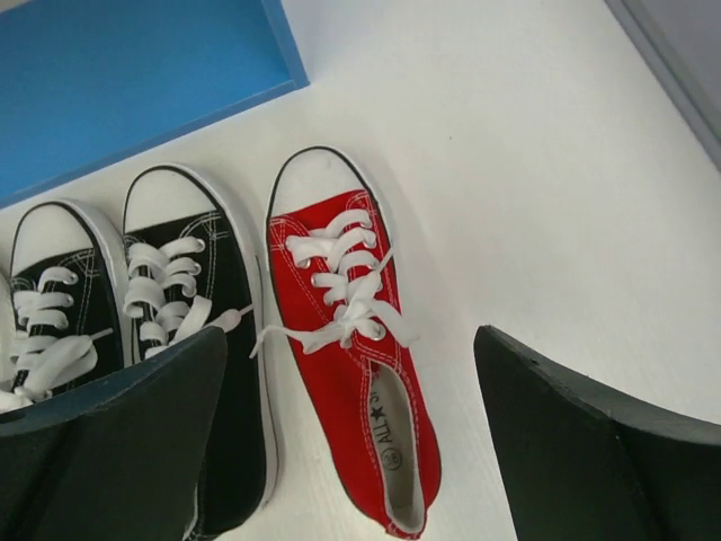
Drag the outer black shoe at (x=188, y=237) horizontally toward the nearest side edge of the frame. Which of its sides is at the front, left or right?
left
To narrow the gap between the outer black shoe at (x=188, y=237) and the red shoe at (x=329, y=231) by nudging only the red shoe at (x=329, y=231), which side of the red shoe at (x=329, y=231) do you touch, right or left, in the camera's view?
right
